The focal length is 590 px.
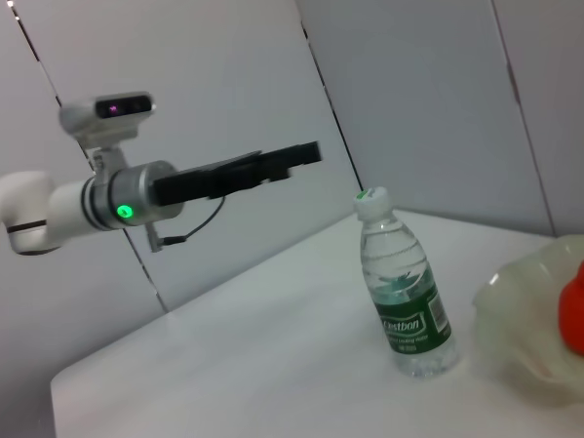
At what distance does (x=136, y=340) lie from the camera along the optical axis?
880mm

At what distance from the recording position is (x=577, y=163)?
0.65 meters

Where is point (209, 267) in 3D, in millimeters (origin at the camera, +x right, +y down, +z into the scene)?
(-135, 79, 960)

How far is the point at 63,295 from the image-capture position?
34.22 inches

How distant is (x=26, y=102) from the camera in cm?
82.4

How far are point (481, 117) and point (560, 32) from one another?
161mm

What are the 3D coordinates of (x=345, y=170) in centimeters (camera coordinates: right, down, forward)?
(9.5, -8.7, 104.4)

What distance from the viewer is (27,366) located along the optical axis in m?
0.86

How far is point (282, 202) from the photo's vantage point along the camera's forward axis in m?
1.00

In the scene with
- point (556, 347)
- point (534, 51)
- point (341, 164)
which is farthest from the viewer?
point (341, 164)

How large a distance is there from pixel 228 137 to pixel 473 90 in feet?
1.29

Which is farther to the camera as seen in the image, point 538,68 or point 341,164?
point 341,164

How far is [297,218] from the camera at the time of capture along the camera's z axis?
101.6 centimetres

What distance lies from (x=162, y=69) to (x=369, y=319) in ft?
1.61

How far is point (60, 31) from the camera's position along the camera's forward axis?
2.726 feet

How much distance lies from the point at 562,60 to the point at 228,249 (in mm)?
567

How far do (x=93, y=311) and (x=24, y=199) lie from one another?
36.7 cm

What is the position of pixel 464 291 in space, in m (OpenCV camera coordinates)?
(0.193, 0.081, 0.660)

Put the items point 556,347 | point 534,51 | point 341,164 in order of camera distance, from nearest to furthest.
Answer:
point 556,347
point 534,51
point 341,164

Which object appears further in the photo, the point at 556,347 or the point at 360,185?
the point at 360,185

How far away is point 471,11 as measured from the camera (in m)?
0.67

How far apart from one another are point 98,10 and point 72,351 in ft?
1.63
